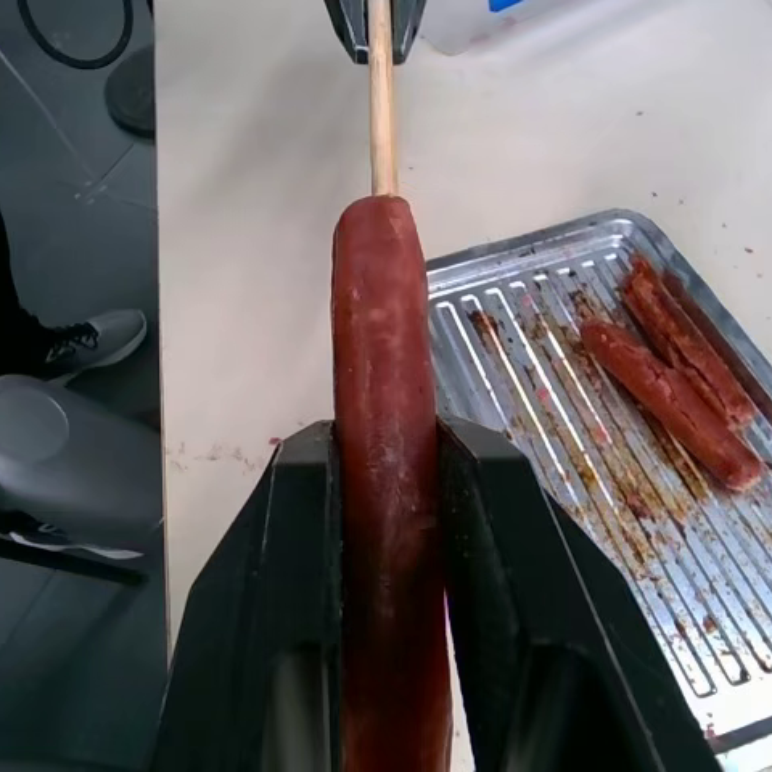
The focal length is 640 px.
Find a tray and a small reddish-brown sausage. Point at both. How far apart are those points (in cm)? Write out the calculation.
Tray: at (756, 583), depth ≈ 22.7 cm
Small reddish-brown sausage: at (674, 336), depth ≈ 26.6 cm
Offset in the image plane ≈ 9.2 cm
Depth offset = 26.6 - 22.7 = 3.9 cm
Total distance = √(offset in the image plane² + depth offset²) = √(9.2² + 3.9²) = 10.0 cm
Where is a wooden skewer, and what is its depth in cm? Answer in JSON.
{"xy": [377, 113], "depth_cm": 13.3}
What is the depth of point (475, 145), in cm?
35.7
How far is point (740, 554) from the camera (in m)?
0.233
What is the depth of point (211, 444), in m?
0.276
